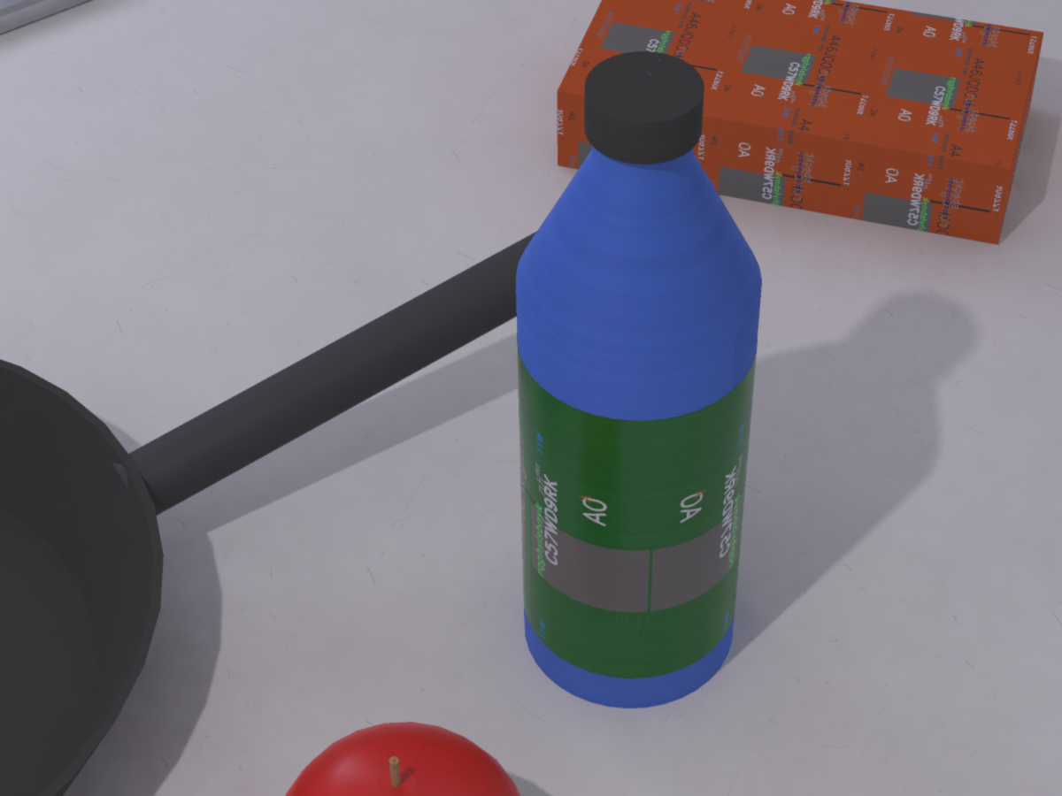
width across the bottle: 6.5 centimeters.
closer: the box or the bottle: The bottle.
